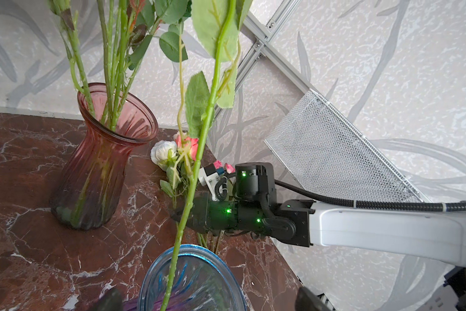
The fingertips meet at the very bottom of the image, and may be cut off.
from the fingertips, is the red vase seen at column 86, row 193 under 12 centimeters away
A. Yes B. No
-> B
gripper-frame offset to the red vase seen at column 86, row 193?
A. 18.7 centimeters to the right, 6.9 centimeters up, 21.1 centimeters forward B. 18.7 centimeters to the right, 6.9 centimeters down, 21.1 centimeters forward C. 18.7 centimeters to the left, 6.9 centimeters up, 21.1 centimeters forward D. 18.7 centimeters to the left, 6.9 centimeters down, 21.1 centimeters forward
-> D
